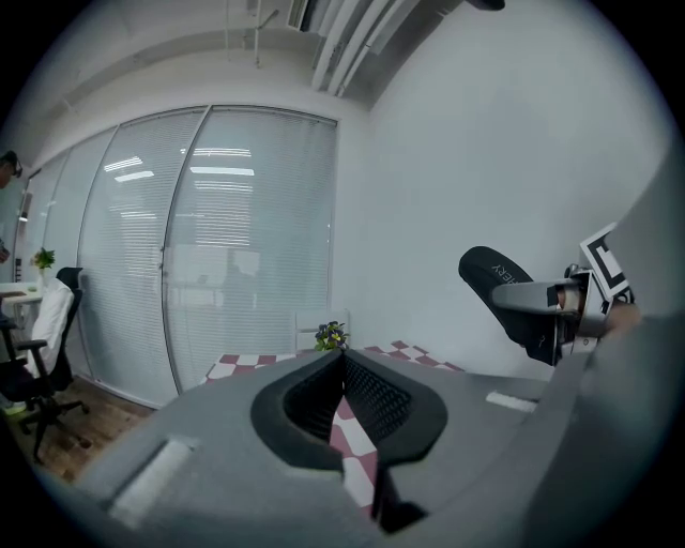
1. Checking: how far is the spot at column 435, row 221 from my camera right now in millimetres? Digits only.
617
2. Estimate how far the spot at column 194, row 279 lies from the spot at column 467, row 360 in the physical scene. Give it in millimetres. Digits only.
1365
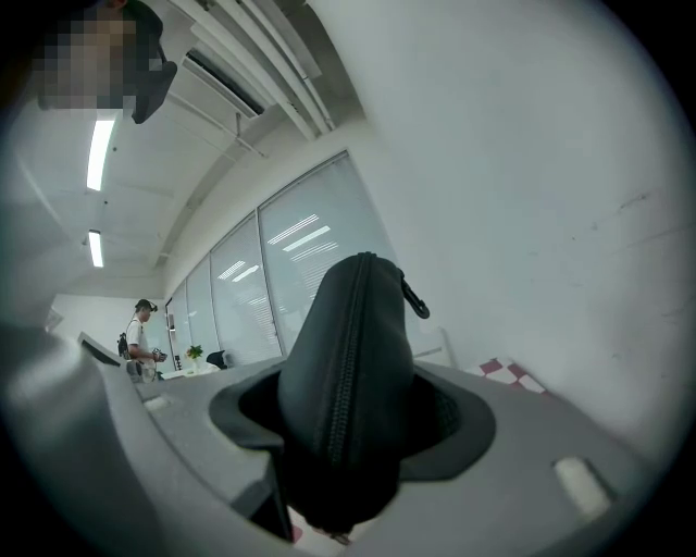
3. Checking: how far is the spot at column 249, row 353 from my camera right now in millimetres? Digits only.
1414
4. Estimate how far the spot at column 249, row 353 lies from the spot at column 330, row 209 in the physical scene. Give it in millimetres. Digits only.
1542
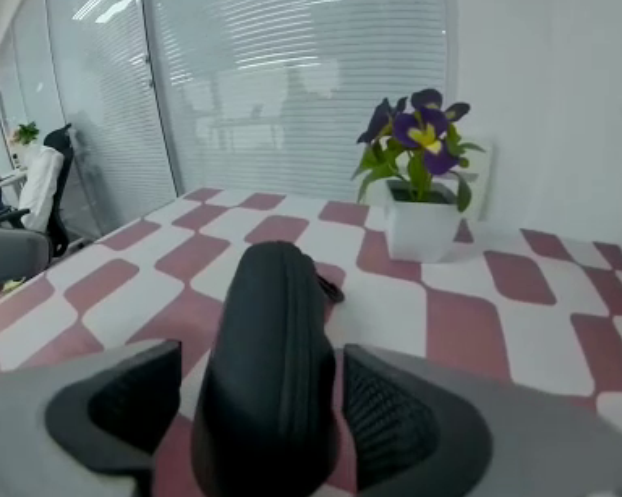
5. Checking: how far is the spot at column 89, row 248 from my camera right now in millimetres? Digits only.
256
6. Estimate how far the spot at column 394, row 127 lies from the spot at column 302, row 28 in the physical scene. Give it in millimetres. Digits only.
665
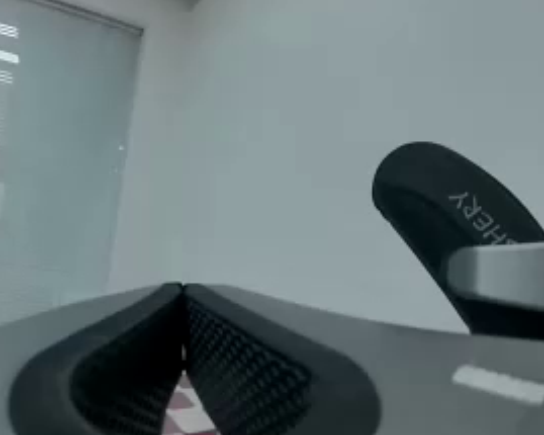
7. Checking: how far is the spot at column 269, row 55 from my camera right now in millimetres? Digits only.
1028
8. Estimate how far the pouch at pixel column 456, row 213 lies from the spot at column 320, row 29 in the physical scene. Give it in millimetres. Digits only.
871
